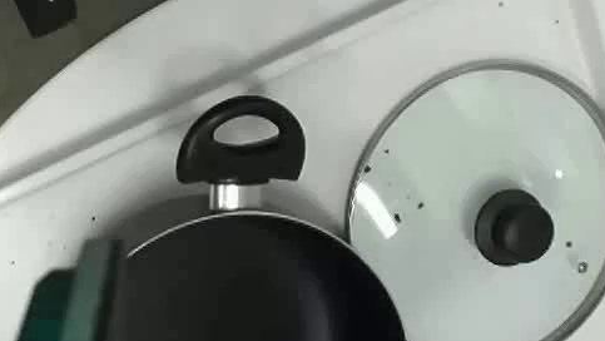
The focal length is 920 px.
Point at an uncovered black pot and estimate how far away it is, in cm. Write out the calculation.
Location: (256, 330)
Edge pixels: (134, 219), (404, 338)
Apparent size = √((404 − 134)² + (338 − 219)²) = 295 px
Real size ≈ 21.0 cm
Depth = focal length × real size / apparent size = 920 × 21.0 / 295 = 65.5 cm
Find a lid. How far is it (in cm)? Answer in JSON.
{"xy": [490, 196], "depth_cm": 72.5}
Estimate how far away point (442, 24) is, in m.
0.696
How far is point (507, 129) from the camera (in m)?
0.719
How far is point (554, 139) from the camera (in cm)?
73.0
